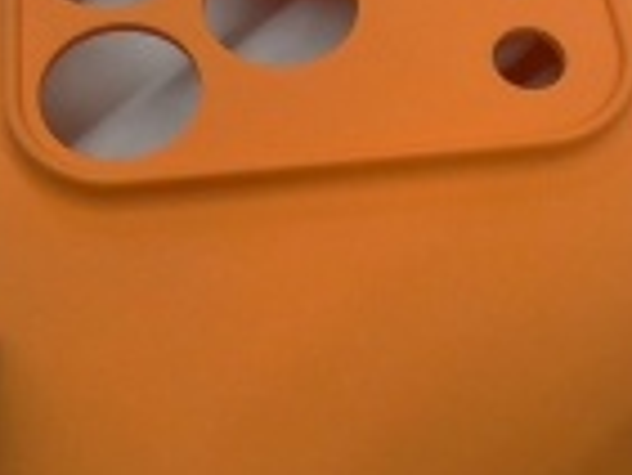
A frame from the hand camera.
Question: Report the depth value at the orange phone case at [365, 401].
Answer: Around 84 mm.

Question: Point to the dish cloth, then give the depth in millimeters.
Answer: I can't answer that: there isn't a dish cloth in the photo.

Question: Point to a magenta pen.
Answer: I can't find the magenta pen in this picture.

